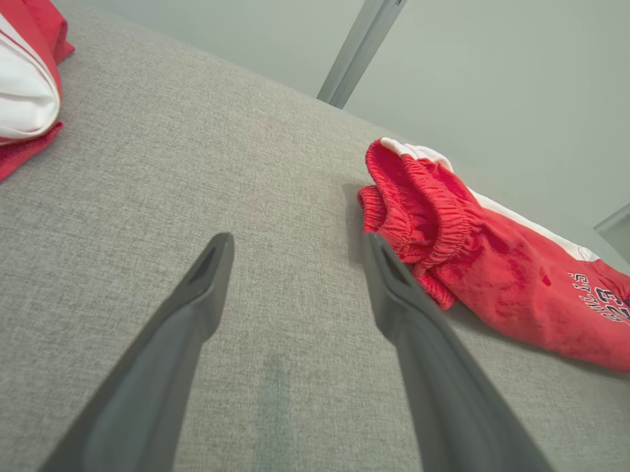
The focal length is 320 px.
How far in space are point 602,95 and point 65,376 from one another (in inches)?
42.04

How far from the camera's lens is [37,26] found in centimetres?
16.5

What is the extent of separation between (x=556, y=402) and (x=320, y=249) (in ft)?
0.606

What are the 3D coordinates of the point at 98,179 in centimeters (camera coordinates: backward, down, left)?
(-15.7, -3.0, 11.3)

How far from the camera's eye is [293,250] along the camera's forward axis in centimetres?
18.9

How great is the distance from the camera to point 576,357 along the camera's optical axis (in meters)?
0.247

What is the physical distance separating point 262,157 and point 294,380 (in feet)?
0.500

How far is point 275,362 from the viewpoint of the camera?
14.7 cm

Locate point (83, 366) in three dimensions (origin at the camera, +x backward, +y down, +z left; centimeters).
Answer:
(-11.1, 4.9, 8.5)

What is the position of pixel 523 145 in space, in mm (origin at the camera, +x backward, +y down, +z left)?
(-850, -232, -532)

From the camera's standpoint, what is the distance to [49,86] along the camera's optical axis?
14.4cm

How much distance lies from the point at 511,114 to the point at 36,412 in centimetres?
94.5

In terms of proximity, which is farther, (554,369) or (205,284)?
(554,369)

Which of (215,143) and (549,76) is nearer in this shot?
(215,143)

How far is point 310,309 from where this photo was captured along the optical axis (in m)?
0.172

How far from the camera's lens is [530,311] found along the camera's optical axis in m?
0.206

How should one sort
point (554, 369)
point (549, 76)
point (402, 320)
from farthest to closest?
point (549, 76)
point (554, 369)
point (402, 320)

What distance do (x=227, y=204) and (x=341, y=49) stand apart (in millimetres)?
576

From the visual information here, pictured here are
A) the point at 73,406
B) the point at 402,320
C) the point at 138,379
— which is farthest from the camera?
the point at 73,406

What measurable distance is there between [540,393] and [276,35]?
2.135 feet

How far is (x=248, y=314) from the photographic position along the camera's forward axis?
153 millimetres

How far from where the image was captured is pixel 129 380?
5.8cm

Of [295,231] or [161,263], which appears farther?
[295,231]
